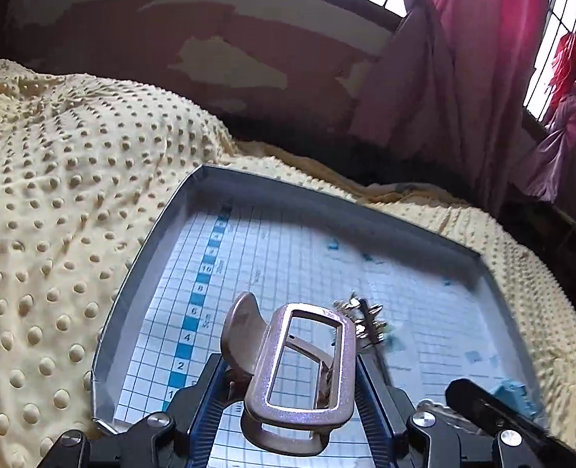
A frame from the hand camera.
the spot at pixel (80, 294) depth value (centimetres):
17
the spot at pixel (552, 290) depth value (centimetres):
45
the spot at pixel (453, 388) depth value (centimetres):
13
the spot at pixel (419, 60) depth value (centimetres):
85
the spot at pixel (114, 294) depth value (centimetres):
18
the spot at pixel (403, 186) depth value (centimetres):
86
